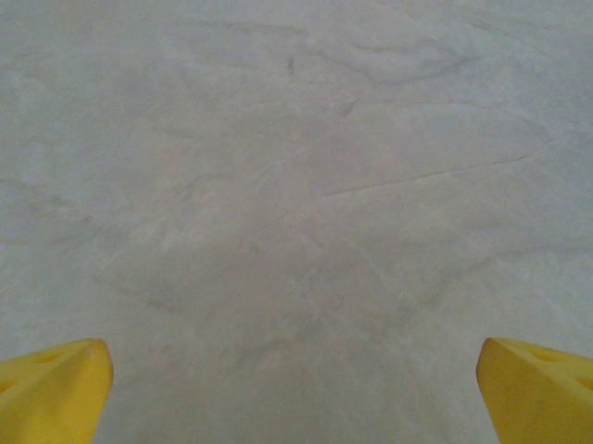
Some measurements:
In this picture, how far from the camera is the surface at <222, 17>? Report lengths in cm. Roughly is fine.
I'd say 22 centimetres.

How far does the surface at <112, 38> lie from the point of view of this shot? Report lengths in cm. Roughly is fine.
21 centimetres from the camera.

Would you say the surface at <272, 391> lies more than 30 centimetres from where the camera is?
Nope.

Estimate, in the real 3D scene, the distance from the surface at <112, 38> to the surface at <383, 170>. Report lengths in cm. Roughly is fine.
Roughly 18 centimetres.

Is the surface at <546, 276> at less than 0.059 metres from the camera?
Nope.

